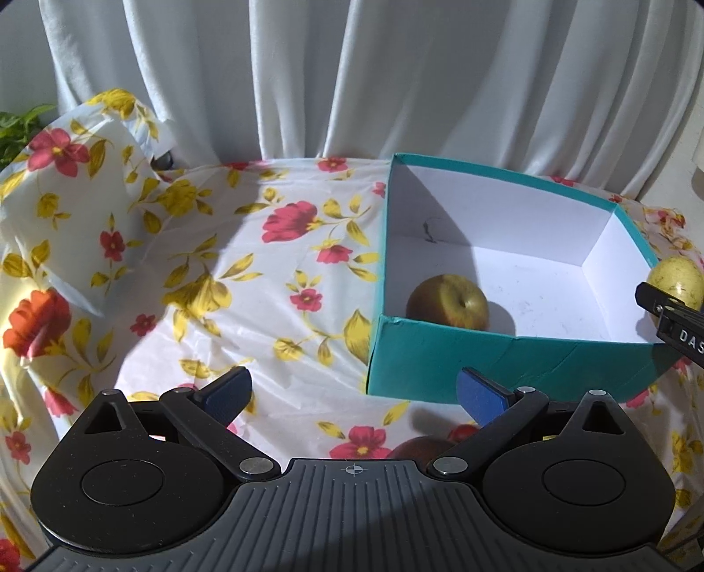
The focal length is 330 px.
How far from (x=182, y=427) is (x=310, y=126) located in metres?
0.462

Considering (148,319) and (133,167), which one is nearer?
(148,319)

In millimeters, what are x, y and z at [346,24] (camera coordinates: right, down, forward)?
(-6, -325, 306)

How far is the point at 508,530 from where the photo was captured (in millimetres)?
40

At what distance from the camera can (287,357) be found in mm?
274

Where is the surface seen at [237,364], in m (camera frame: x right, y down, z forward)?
(-0.098, 0.063, 0.264)

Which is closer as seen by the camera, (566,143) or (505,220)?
(505,220)

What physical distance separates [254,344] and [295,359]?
3.9cm

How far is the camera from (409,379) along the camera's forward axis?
0.218 metres

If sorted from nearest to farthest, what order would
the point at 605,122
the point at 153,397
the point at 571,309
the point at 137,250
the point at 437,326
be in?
the point at 437,326 → the point at 153,397 → the point at 571,309 → the point at 137,250 → the point at 605,122

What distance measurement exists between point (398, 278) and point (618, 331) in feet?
0.881

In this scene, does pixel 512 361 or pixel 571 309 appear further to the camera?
pixel 571 309

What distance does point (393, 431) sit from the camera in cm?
23.5

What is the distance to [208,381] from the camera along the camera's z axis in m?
0.252

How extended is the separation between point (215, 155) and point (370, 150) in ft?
0.818

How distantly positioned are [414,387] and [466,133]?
429 millimetres

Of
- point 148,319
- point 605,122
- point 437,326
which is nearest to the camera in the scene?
point 437,326

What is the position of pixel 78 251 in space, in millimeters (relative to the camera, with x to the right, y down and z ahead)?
(-281, -40, 249)

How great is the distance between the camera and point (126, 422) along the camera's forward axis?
0.067 metres

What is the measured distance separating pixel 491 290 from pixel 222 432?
0.320 meters

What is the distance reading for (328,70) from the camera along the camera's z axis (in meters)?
0.377

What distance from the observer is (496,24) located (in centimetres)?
31.9

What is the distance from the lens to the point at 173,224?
1.249 ft
